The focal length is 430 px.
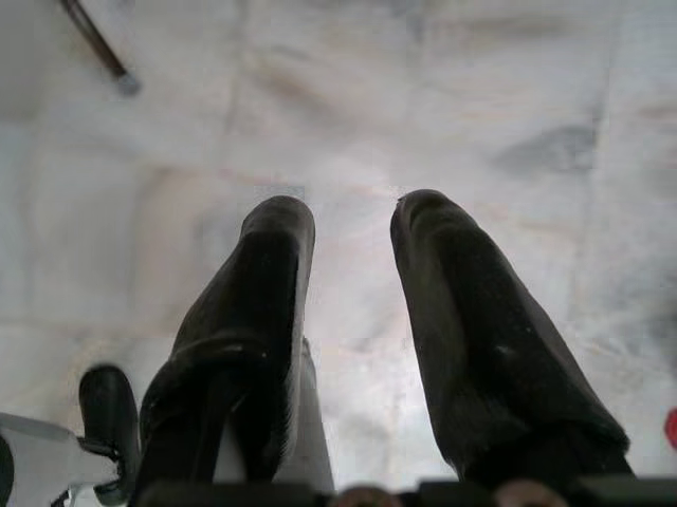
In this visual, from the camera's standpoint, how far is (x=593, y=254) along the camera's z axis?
2.371ft

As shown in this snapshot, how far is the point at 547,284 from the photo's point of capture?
0.713 m

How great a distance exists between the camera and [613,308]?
72.6cm

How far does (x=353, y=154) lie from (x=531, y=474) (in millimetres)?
635

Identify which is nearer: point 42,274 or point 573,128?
point 42,274

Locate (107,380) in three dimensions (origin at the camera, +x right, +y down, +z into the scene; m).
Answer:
(-0.338, 0.194, 0.614)

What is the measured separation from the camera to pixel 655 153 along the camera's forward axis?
74.8 centimetres

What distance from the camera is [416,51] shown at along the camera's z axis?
0.695m

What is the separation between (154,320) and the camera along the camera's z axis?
2.101 feet

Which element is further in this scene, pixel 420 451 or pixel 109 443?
pixel 420 451

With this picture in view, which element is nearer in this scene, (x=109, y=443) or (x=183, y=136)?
(x=109, y=443)

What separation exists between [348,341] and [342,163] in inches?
11.08

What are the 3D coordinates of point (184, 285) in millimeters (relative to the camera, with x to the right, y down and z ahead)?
(-237, 59, 646)

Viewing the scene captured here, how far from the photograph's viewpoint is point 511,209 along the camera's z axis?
70.6cm

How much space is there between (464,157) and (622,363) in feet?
1.452

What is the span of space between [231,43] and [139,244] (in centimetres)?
34.0

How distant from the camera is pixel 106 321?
634 millimetres
